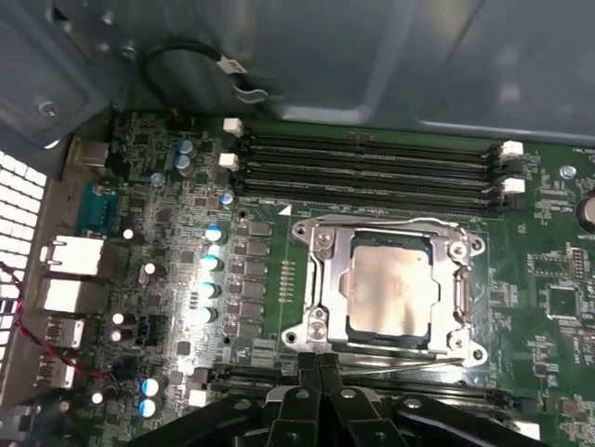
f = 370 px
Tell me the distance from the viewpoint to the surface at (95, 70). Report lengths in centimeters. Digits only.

15.0

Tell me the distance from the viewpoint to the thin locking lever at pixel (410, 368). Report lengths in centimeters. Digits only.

18.1

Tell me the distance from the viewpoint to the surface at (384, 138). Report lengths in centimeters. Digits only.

20.6

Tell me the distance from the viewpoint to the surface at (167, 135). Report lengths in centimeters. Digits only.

21.0

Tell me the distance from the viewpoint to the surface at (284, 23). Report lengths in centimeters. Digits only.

14.6

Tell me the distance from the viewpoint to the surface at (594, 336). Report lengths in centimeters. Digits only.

18.5

